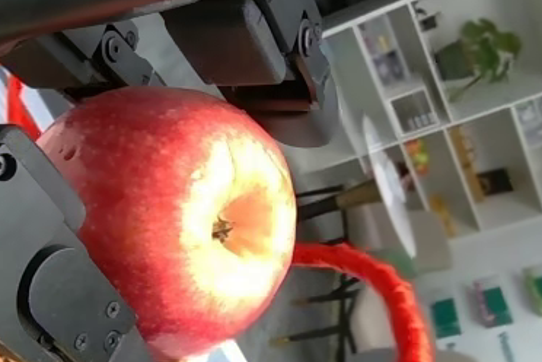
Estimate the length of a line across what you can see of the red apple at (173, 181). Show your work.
Physical span ≈ 6.5 cm
Edges: (121, 90), (252, 320)
Apparent span = sqrt((252 - 121)^2 + (320 - 90)^2) = 265 px
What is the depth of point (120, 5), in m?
0.080
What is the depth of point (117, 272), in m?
0.119
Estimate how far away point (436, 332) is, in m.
3.264
